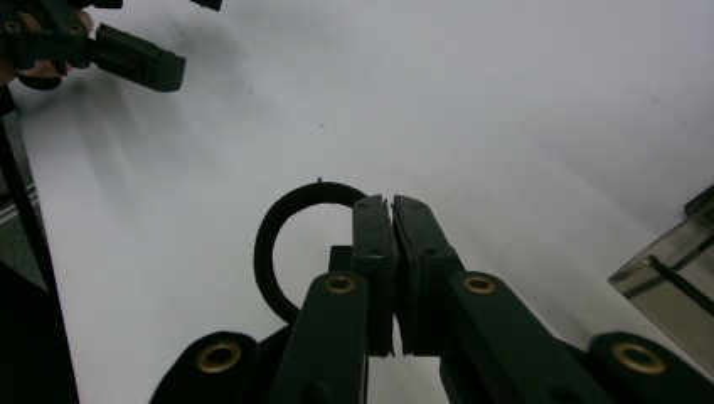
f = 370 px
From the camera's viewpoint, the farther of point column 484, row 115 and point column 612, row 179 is point column 484, row 115.
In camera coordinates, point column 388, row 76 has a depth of 241 millimetres.
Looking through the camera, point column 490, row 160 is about 197 millimetres away.
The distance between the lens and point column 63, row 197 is 231 millimetres.
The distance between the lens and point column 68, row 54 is 179 millimetres.
